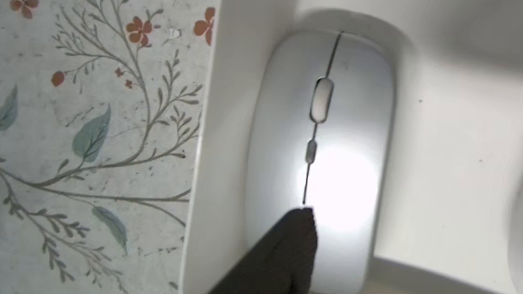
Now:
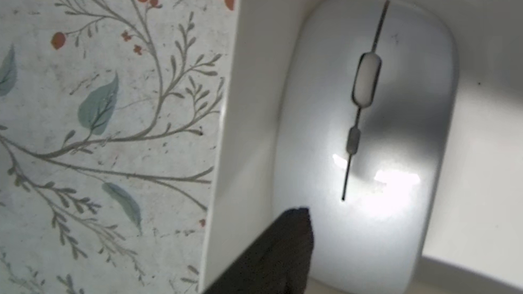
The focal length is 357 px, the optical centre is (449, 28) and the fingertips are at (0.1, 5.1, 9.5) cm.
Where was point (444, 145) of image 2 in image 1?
[388, 155]
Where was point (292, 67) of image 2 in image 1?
[261, 93]
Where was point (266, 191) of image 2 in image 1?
[239, 206]
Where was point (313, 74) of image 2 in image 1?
[277, 98]
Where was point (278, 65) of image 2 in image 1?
[249, 92]
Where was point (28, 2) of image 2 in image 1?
[33, 46]
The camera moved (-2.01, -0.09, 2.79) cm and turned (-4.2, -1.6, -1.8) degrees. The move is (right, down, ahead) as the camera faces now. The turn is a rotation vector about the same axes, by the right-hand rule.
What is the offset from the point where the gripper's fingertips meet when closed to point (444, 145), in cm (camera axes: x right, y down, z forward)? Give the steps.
Match in image 1: (388, 155)
Lens distortion: small
Without the rotation = (388, 155) rotated by (4.2, 1.6, 1.8) degrees = (396, 124)
Shift in x = 396 - 444 = -48 px
Pixels from centre = 396 - 449 = -53 px
Depth = (focal length × move right - pixels from centre × move ahead) / shift = (357 × (-2.01) - (-53) × 2.79) / (-48) = (-717.57 - (-147.87)) / (-48) = -569.7 / (-48) = 11.9 cm
Right of the camera ≈ -0.1 cm
Down from the camera ≈ 3.7 cm
Offset = (right, down, depth) - fingertips = (-0.1, 3.7, 11.9) - (0.1, 5.1, 9.5) = (-0.2, -1.4, 2.4) cm
Between the fingers? no
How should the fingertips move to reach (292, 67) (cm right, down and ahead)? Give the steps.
Match in image 1: (261, 93)
Lens distortion: small
Without the rotation = (261, 93) rotated by (4.2, 1.6, 1.8) degrees = (274, 60)
Shift in x = 274 - 292 = -18 px
Pixels from centre = 274 - 449 = -175 px
Depth = (focal length × move right - pixels from centre × move ahead) / shift = (357 × (-2.01) - (-175) × 2.79) / (-18) = (-717.57 - (-488.25)) / (-18) = -229.32 / (-18) = 12.7 cm
Right of the camera = (x - centre x) × depth / focal length = (292 - 449) × 12.7 / 357 = -5.6 cm
Down from the camera = (y - centre y) × depth / focal length = (67 - 28) × 12.7 / 357 = 1.4 cm
Offset = (right, down, depth) - fingertips = (-5.6, 1.4, 12.7) - (0.1, 5.1, 9.5) = (-5.7, -3.7, 3.2) cm
Between the fingers? no
